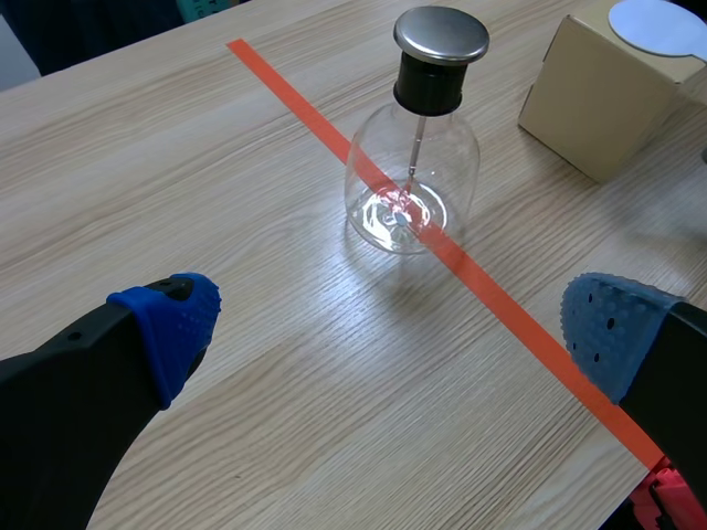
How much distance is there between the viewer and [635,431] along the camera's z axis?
0.270 meters

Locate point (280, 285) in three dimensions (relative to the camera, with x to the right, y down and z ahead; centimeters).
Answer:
(-5.6, 0.8, 31.9)

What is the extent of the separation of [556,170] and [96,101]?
1.432 ft

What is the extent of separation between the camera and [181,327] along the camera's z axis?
0.092 meters

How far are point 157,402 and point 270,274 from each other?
23.6cm

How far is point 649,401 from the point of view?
0.270 ft

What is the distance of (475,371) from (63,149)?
0.398 meters

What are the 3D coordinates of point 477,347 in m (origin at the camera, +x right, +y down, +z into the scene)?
(0.082, 0.050, 0.297)

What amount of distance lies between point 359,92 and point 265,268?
0.214 meters

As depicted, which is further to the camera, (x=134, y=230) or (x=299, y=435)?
(x=134, y=230)

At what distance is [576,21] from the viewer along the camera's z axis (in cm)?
31.3

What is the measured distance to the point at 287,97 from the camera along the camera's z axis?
42.1 centimetres

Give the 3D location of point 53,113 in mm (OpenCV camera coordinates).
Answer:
(-290, -155, 410)

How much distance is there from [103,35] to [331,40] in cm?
25.8

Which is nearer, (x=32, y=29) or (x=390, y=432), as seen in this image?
(x=390, y=432)

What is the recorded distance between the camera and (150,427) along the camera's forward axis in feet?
0.883

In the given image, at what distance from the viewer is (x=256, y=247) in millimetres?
335

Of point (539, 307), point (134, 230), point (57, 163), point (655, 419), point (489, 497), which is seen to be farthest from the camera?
point (57, 163)

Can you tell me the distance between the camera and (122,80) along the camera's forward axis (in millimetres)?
434

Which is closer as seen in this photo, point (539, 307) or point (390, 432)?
point (390, 432)

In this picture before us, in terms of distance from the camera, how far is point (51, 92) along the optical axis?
42.5 centimetres

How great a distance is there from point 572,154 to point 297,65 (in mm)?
281

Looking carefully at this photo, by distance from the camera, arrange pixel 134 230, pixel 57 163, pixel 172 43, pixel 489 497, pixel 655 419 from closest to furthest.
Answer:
pixel 655 419
pixel 489 497
pixel 134 230
pixel 57 163
pixel 172 43
